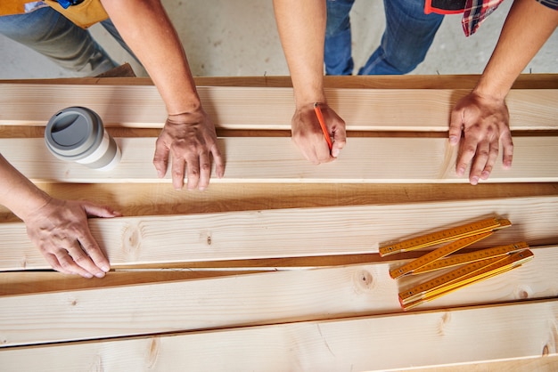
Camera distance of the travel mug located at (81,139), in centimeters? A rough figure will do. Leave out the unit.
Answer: 78
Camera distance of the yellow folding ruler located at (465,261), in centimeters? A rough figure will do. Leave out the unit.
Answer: 84
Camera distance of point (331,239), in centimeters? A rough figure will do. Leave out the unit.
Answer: 85
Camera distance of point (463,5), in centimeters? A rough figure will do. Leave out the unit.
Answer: 87
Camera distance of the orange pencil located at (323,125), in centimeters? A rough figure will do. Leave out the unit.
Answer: 84
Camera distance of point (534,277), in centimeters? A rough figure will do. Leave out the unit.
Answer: 84
